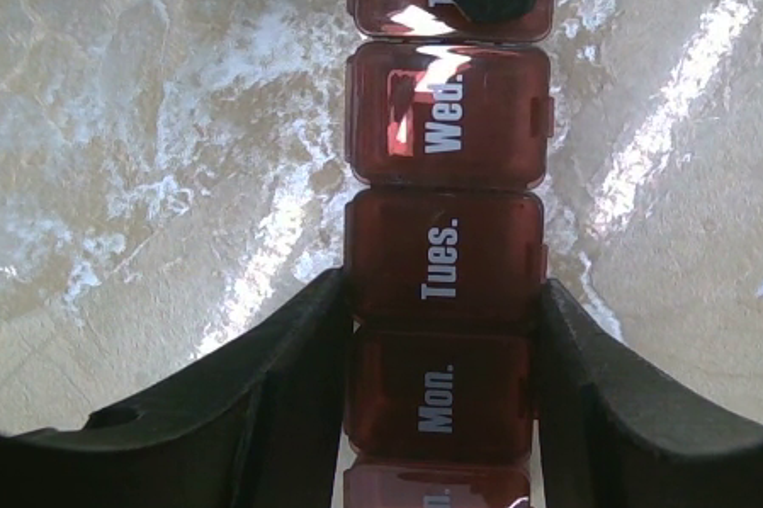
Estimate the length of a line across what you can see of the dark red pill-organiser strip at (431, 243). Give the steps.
Physical size: about 4.0 cm
Endpoints: (345, 242), (544, 246)
Apparent size = sqrt((544 - 345)^2 + (246 - 242)^2) = 199 px
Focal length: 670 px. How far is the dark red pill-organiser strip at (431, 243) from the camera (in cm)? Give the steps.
Depth = focal length * physical size / apparent size = 670 * 4.0 / 199 = 13.5 cm
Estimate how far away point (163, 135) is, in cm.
15.0
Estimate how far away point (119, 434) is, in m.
0.065
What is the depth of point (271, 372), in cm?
9.0
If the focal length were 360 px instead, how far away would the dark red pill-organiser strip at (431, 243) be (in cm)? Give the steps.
Depth = focal length * physical size / apparent size = 360 * 4.0 / 199 = 7.2 cm
